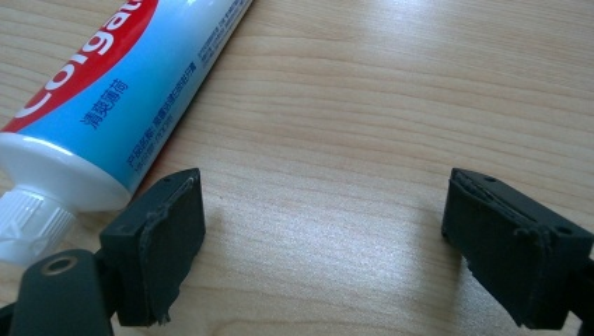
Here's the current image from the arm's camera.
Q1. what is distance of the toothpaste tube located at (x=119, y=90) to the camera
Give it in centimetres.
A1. 9.2 centimetres.

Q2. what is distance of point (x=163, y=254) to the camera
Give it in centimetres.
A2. 6.5 centimetres.

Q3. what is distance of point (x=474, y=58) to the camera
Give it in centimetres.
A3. 14.3 centimetres.

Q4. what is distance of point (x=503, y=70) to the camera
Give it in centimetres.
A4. 13.9 centimetres.

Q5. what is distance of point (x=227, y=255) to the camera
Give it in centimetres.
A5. 10.2 centimetres.

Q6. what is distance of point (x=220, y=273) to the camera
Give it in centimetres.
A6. 10.0 centimetres.

